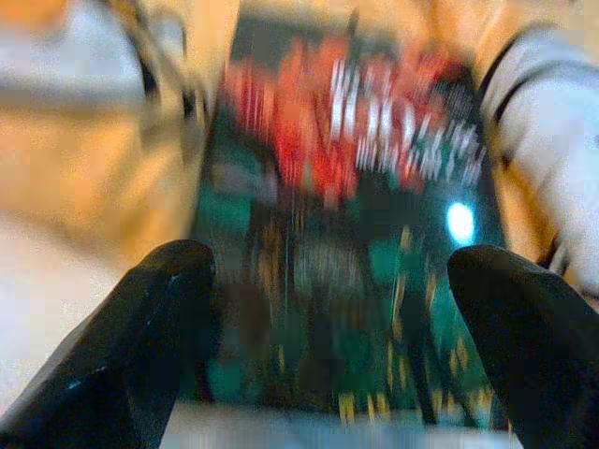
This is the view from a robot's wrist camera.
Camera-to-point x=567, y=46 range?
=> 20 centimetres
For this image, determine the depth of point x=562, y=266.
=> 16 centimetres
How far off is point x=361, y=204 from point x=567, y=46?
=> 15 centimetres
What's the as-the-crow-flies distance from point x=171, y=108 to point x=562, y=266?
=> 17 centimetres
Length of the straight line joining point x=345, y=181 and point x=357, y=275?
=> 4 centimetres
